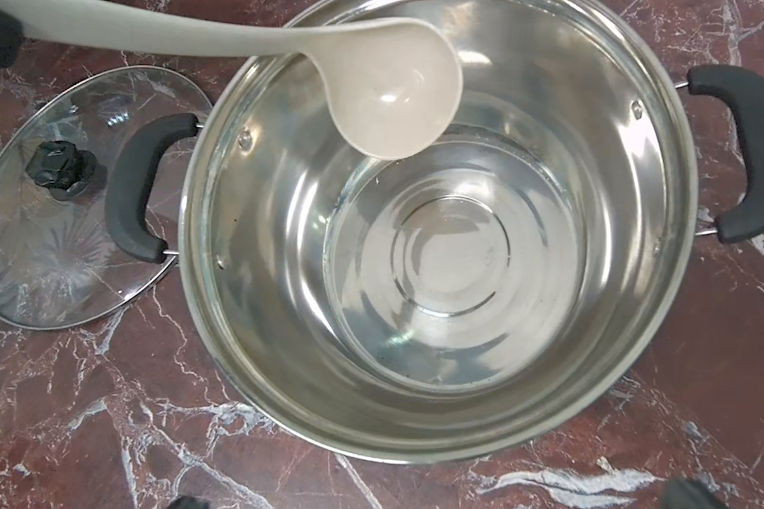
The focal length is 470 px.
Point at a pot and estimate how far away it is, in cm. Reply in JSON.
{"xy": [251, 273], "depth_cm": 27.9}
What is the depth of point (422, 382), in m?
0.312
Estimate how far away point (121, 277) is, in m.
0.387
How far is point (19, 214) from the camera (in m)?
0.431
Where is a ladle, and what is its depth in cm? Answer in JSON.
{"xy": [398, 97], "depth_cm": 29.7}
